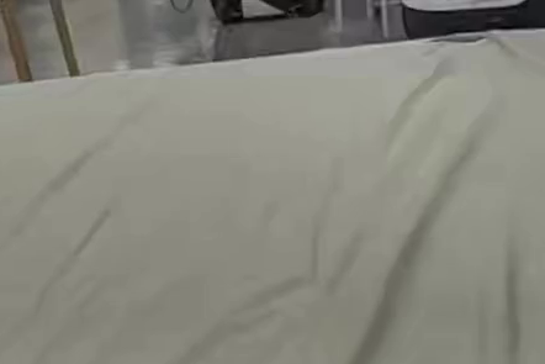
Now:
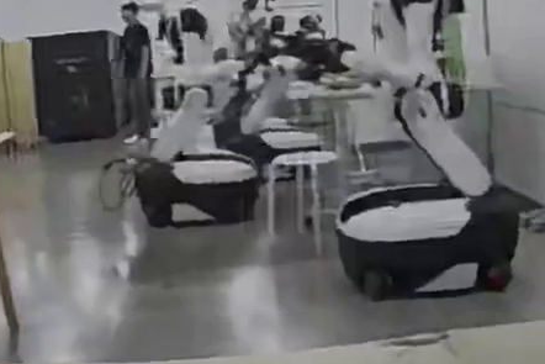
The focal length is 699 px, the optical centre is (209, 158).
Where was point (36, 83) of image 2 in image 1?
out of view
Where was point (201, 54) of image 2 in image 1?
out of view
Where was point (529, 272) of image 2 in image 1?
out of view
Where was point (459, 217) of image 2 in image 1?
out of view
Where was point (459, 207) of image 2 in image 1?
out of view
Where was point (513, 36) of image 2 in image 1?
out of view
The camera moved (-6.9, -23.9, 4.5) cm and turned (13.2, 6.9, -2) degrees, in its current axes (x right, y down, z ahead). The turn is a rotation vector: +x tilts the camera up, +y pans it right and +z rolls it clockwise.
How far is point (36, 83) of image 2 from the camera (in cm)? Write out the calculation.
Match in image 1: out of view, so can't triangulate
Estimated depth ≈ 791.7 cm
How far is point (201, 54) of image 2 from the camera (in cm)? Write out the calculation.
Match in image 1: out of view, so can't triangulate
Estimated depth ≈ 393.4 cm
